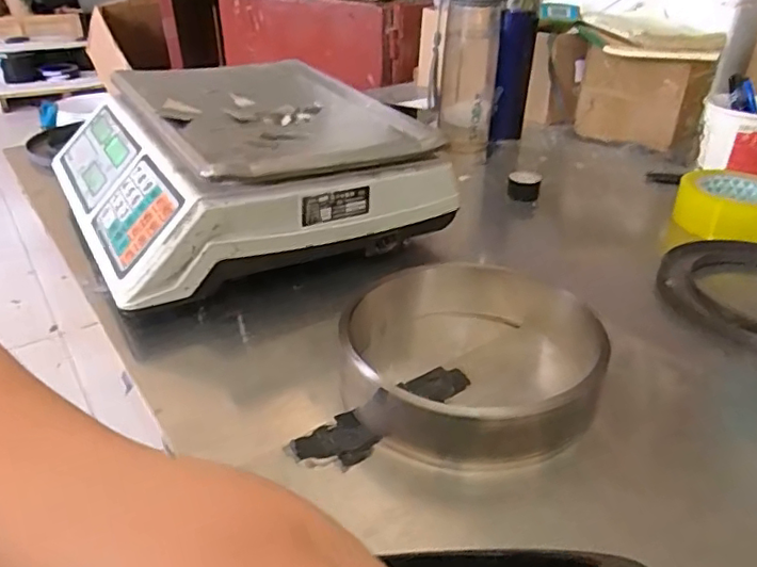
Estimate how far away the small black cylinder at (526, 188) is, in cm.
72.6
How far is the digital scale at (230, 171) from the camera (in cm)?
61.2
